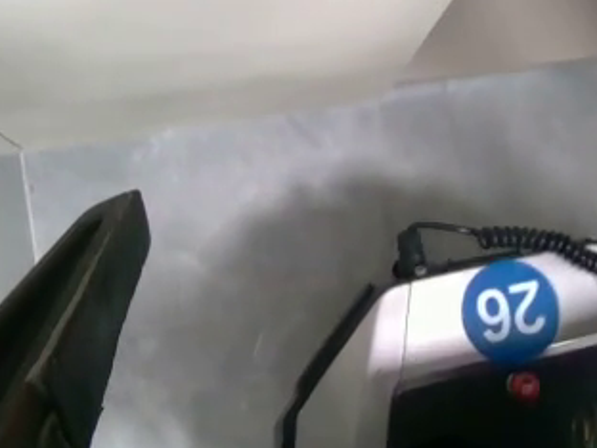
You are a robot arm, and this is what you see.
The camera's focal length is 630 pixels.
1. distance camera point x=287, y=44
515 millimetres
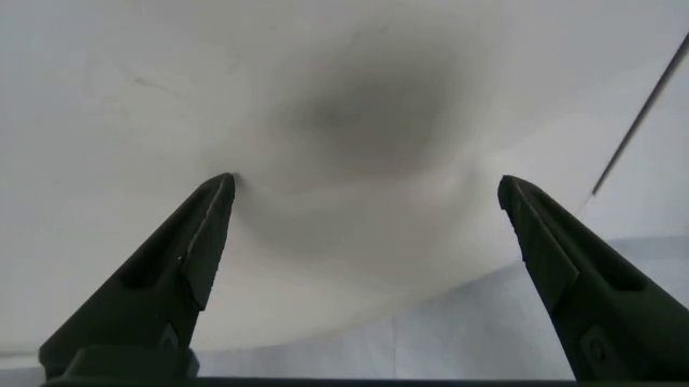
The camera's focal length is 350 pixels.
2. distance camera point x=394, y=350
658 millimetres
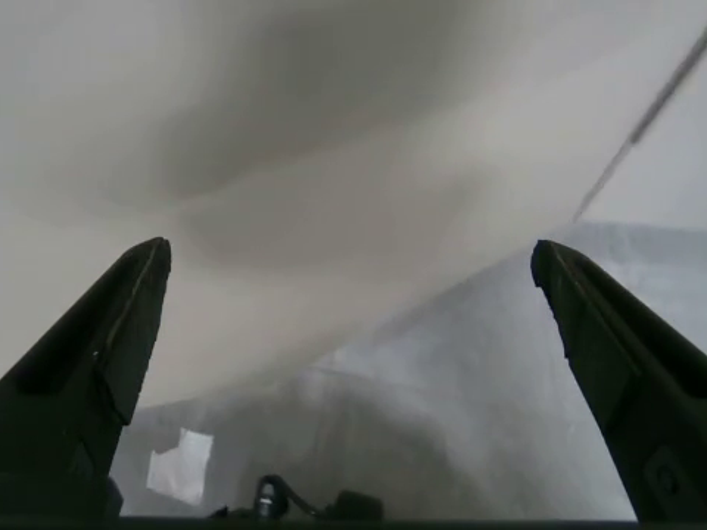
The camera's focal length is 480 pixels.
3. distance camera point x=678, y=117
331 millimetres
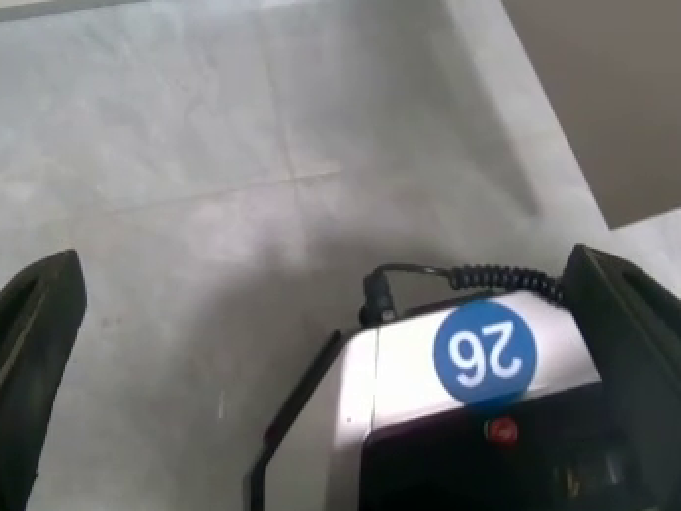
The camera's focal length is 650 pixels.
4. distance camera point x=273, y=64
865 millimetres
